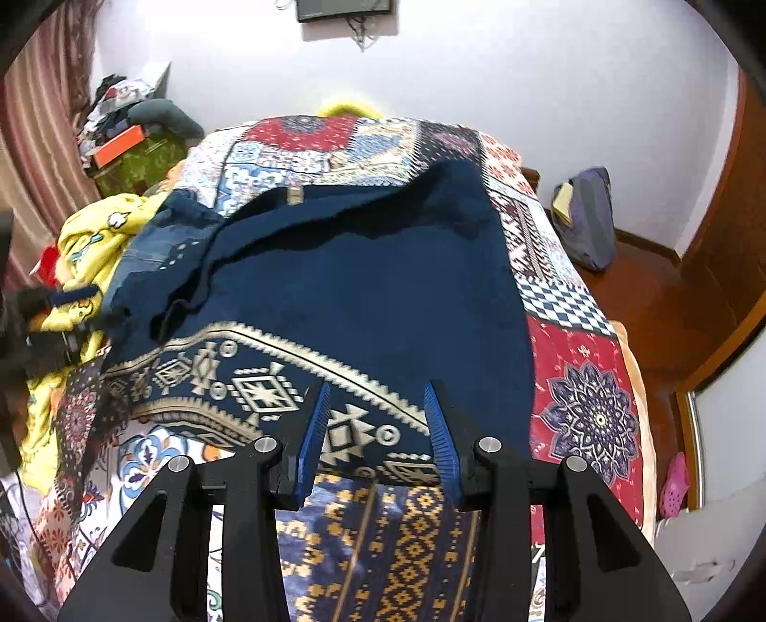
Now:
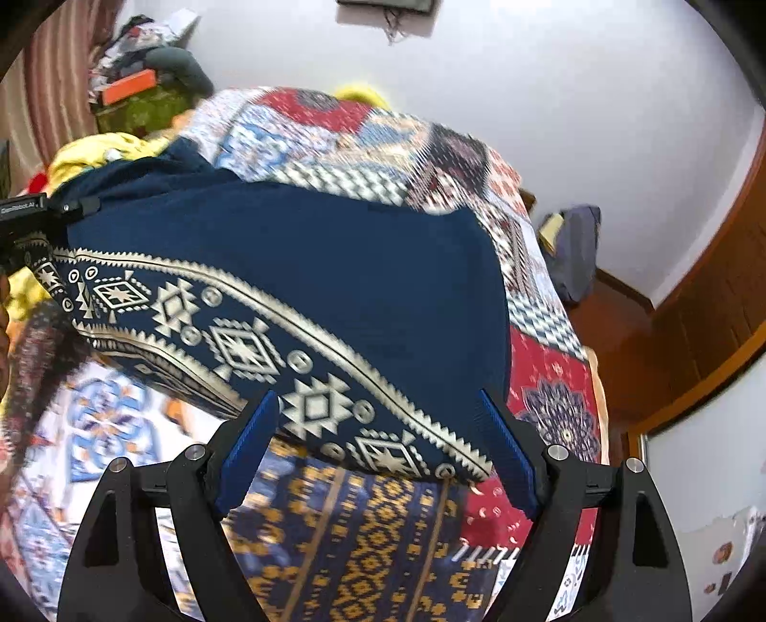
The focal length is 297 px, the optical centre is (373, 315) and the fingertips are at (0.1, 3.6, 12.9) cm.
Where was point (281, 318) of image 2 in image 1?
[295, 357]
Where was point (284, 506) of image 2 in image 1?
[323, 530]
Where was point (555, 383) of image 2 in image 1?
[583, 367]
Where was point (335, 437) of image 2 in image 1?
[364, 461]
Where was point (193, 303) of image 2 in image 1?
[215, 359]
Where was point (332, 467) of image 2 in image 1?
[365, 488]
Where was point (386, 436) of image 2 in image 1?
[417, 457]
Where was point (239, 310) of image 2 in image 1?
[255, 357]
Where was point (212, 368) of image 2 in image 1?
[244, 418]
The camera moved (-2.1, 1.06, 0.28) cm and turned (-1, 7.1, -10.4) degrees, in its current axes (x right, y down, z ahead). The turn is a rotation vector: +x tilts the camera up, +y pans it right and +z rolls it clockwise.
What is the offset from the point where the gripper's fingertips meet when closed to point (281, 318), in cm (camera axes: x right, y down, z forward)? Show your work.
Match in image 1: (295, 357)
Lens distortion: small
Corrected for the turn = (295, 357) rotated by (1, -7.1, 10.4) degrees = (248, 335)
Disparity in x = 248 - 281 = -33 px
Pixels from centre = 248 - 373 = -125 px
Depth = (focal length × move right - pixels from centre × move ahead) / disparity = (297 × (-2.1) - (-125) × 0.28) / (-33) = (-623.7 - (-35)) / (-33) = -588.7 / (-33) = 17.8 cm
Right of the camera ≈ -5.7 cm
Down from the camera ≈ 0.2 cm
From the fingertips = (right, down, depth) - fingertips = (-5.7, 0.2, 17.8) - (0.1, 3.6, 12.9) = (-5.8, -3.4, 4.9) cm
Is that point where the fingertips would close? no
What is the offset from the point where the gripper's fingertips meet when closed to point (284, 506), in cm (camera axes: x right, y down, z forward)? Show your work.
Match in image 1: (323, 530)
Lens distortion: too large to triangulate
Depth ≈ 14.0 cm
Right of the camera ≈ -5.2 cm
Down from the camera ≈ 11.1 cm
From the fingertips = (right, down, depth) - fingertips = (-5.2, 11.1, 14.0) - (0.1, 3.6, 12.9) = (-5.3, 7.5, 1.1) cm
Is that point where the fingertips would close? no
